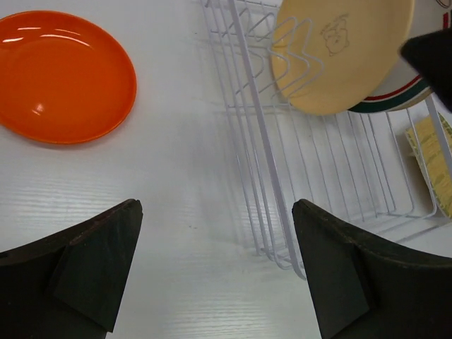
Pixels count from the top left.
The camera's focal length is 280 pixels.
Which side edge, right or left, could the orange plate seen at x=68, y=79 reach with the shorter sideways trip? Left.
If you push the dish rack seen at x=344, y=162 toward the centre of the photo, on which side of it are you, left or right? Right.
